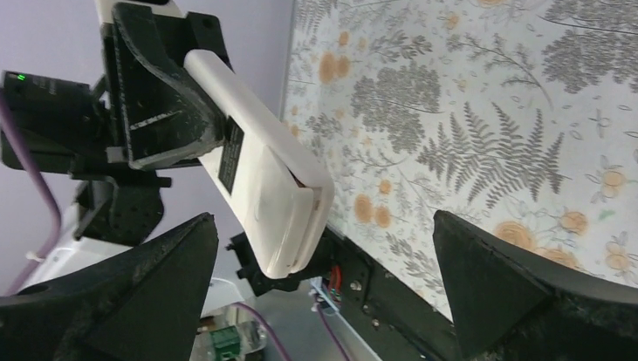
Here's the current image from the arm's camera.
Measured from the camera, the point at (x=382, y=57) is 464 mm away.
Taking depth into account, the point at (x=166, y=259) and the point at (x=195, y=23) are 195 mm apart.
Between the point at (x=364, y=118) and the point at (x=550, y=33), the one that comes first in depth is the point at (x=550, y=33).
The camera sees the point at (x=166, y=259) at a depth of 104 mm.
The point at (x=195, y=23) is at a depth of 249 mm.
